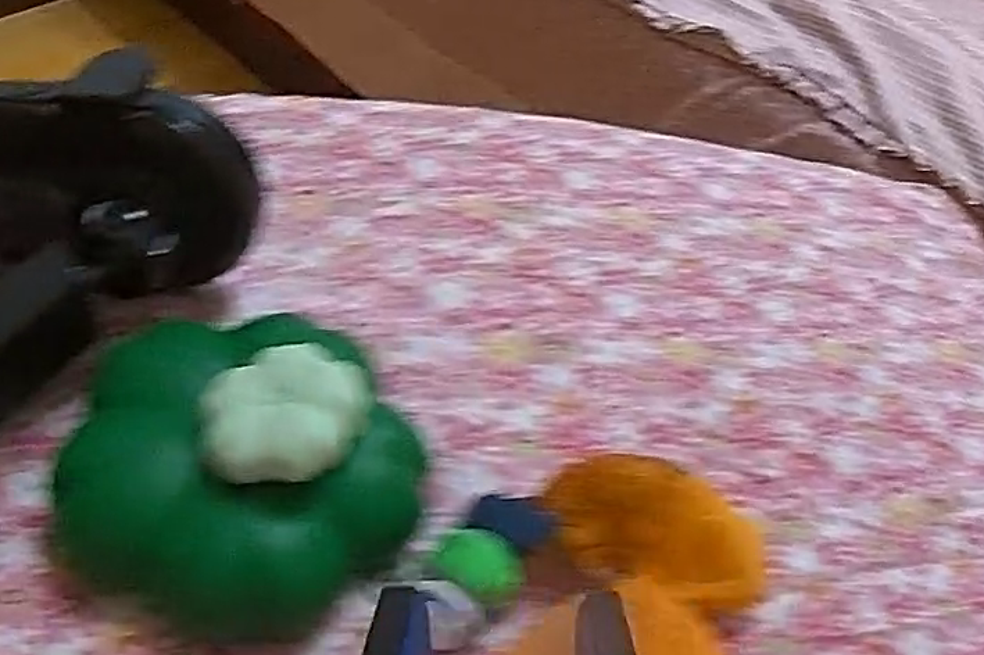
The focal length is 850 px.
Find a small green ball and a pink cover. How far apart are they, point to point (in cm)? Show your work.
Small green ball: pixel (482, 565), depth: about 19.8 cm
Pink cover: pixel (551, 321), depth: about 27.8 cm
Offset across the image: about 6.7 cm
Depth offset = 27.8 - 19.8 = 8.0 cm
Total distance = sqrt(offset across the image^2 + depth offset^2) = sqrt(6.7^2 + 8.0^2) = 10.4 cm
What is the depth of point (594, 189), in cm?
33.2
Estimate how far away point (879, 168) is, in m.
0.68
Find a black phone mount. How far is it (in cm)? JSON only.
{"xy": [96, 182], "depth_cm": 21.5}
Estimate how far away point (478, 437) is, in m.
0.24
